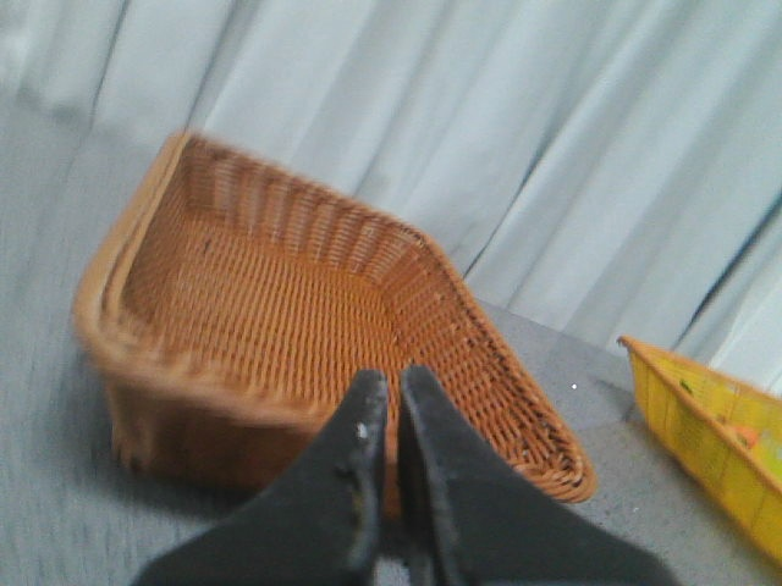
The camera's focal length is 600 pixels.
Compute the distance between the fingertips and the brown wicker basket located at (x=242, y=287).
1) 12.3 inches 2) 6.8 inches
Answer:
1
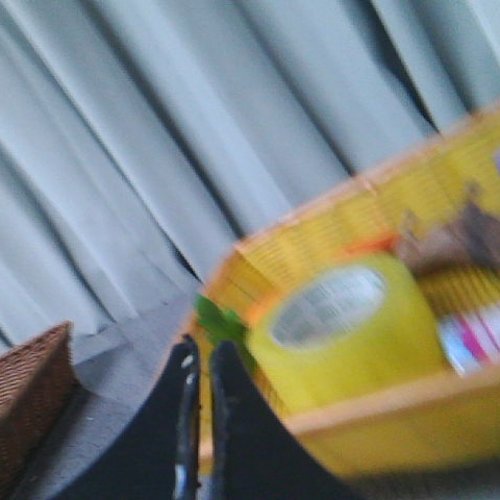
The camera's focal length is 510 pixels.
Compute the distance between the fingertips and the basket located at (x=446, y=419).
1) 5.6 inches 2) 9.8 inches 3) 17.0 inches 4) 3.2 inches
Answer:
1
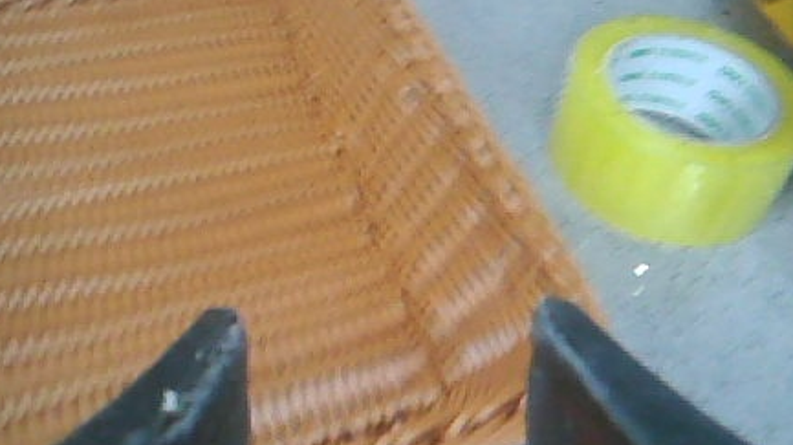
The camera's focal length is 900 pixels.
Compute the distance between the fingertips and the brown wicker basket located at (x=127, y=97).
1) 7.3 inches 2) 12.5 inches
Answer:
2
